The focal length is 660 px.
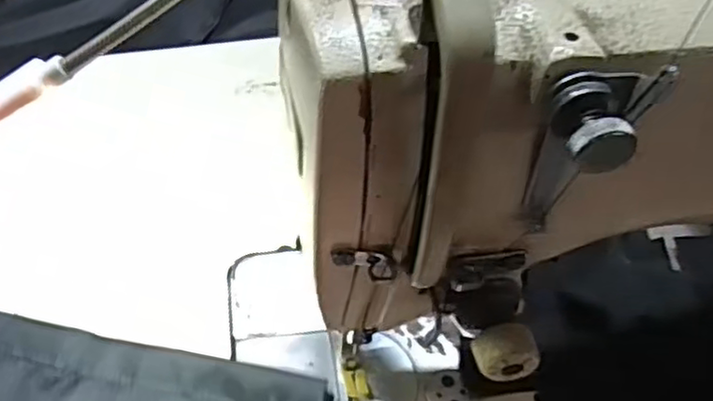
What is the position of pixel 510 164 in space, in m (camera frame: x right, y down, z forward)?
(0.043, -0.011, 0.199)

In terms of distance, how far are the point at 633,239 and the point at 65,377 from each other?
1.142 feet

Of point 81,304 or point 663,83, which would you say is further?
point 81,304

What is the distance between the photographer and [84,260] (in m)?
0.544

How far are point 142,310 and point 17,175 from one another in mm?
161

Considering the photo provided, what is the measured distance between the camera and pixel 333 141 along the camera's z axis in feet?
0.612

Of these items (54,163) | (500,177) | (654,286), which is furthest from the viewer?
(54,163)

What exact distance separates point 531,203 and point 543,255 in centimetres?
3.3

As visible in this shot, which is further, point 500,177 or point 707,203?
point 707,203

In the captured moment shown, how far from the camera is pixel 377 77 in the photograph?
0.178 meters

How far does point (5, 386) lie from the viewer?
13.54 inches

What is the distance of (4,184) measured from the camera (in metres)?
0.522

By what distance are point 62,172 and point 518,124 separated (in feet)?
1.595

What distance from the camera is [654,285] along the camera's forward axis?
0.403 meters

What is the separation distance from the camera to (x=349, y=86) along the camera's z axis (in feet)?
0.583

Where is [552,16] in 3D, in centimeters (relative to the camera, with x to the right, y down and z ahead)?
(5.1, -4.9, 18.5)

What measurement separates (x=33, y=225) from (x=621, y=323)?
443 millimetres

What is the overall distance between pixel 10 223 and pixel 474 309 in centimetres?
42.9

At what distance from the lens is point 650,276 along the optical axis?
1.338 feet

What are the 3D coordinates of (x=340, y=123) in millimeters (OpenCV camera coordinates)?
(-5, -22, 183)

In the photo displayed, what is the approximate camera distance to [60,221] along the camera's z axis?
21.38 inches

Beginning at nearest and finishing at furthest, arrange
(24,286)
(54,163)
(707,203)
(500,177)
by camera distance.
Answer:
(500,177) < (707,203) < (24,286) < (54,163)
